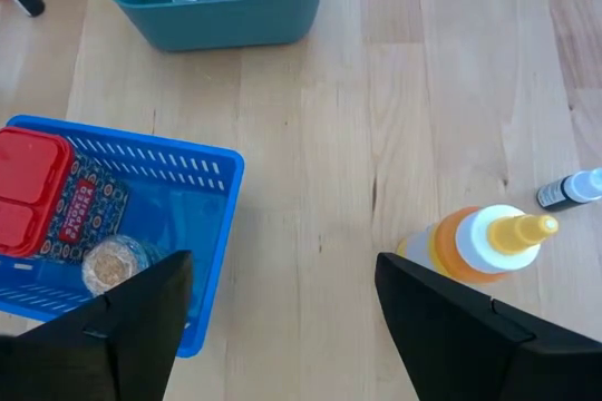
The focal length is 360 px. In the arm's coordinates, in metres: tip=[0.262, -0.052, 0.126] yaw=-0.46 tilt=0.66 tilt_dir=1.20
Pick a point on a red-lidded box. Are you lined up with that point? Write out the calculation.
Red-lidded box: at (41, 207)
Where the gripper would land if lowered straight down: (279, 294)
Gap right in the image ≈ -0.121 m
Gap up in the image ≈ 0.038 m
Image right, in the arm's axes = (cos(yaw), sin(yaw)) = (cos(-0.46), sin(-0.46)) = (0.896, -0.444)
Image up, in the arm's axes = (-sin(yaw), cos(yaw)) = (0.444, 0.896)
Move = gap right × image right + gap up × image up = -0.121 × (0.896, -0.444) + 0.038 × (0.444, 0.896) = (-0.092, 0.088) m
Goal = tip + move = (0.262, -0.052) + (-0.092, 0.088) = (0.170, 0.036) m
Length of the move = √((-0.092)² + 0.088²) = 0.127 m
Lined up (within 0.02 m)? 0.127 ≥ 0.02, so no
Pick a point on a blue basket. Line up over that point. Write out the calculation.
Blue basket: at (183, 174)
Where the gripper would land if lowered straight down: (279, 294)
Gap right in the image ≈ -0.063 m
Gap up in the image ≈ 0.077 m
Image right, in the arm's axes = (cos(yaw), sin(yaw)) = (cos(-0.46), sin(-0.46)) = (0.896, -0.444)
Image up, in the arm's axes = (-sin(yaw), cos(yaw)) = (0.444, 0.896)
Move = gap right × image right + gap up × image up = -0.063 × (0.896, -0.444) + 0.077 × (0.444, 0.896) = (-0.022, 0.097) m
Goal = tip + move = (0.262, -0.052) + (-0.022, 0.097) = (0.240, 0.045) m
Length of the move = √((-0.022)² + 0.097²) = 0.099 m
Already lined up (within 0.02 m)? 0.099 ≥ 0.02, so no
